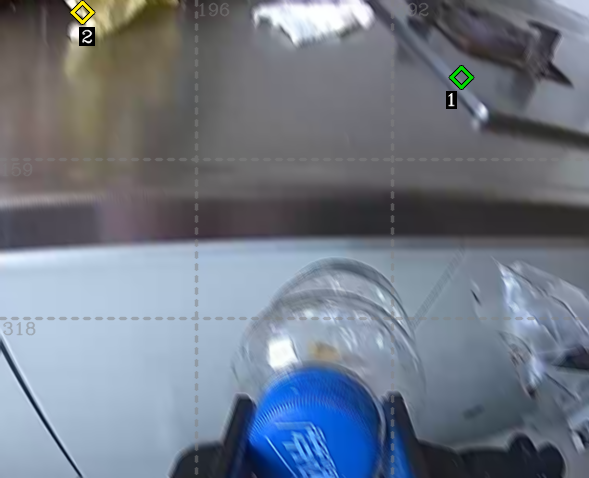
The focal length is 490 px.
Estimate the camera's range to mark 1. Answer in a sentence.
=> Its depth is about 16.9 inches.
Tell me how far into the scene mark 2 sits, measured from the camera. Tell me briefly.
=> Depth: 13.6 inches.
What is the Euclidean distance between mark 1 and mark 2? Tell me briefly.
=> roughly 13.6 inches
